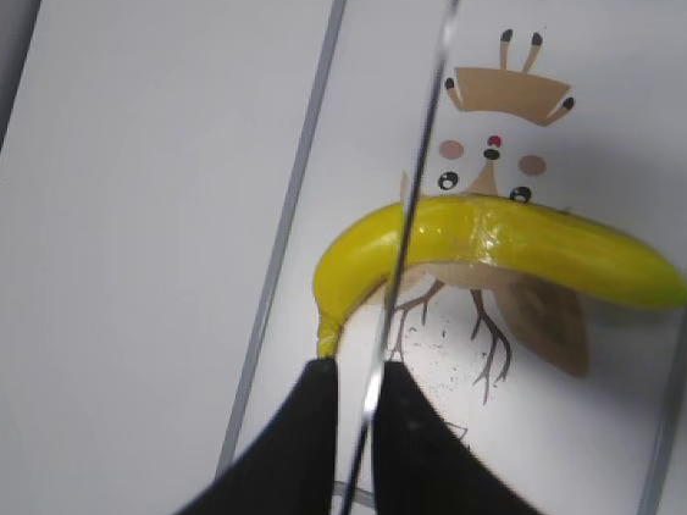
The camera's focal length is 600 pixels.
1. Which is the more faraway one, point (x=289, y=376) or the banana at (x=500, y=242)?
Point (x=289, y=376)
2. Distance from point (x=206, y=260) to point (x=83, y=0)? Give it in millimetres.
197 mm
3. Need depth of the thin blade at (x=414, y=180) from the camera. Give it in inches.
13.1 in
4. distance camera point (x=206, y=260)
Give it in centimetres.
37.1 cm
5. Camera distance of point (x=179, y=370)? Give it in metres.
0.375 m
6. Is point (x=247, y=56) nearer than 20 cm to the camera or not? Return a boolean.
False
